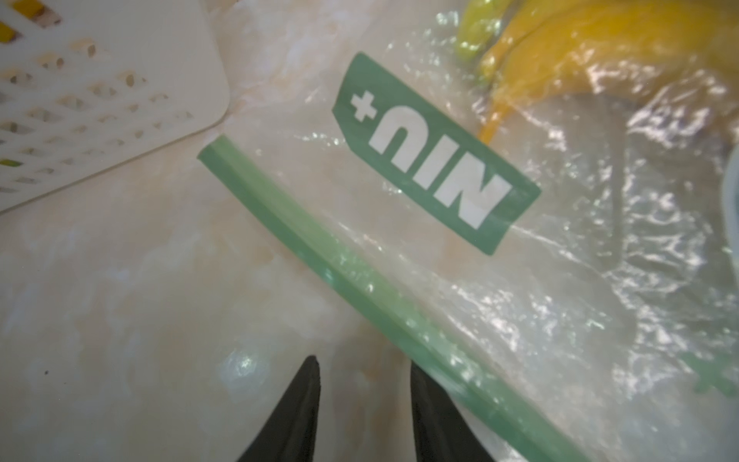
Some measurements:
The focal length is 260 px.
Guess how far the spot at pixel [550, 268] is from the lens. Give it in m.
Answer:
0.106 m
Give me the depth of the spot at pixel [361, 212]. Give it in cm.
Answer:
11.9 cm
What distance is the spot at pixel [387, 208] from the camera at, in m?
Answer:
0.118 m
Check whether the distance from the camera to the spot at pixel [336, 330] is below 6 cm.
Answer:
No
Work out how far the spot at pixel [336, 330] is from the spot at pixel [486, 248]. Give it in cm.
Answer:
7.2 cm
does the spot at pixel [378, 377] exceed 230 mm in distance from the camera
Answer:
No
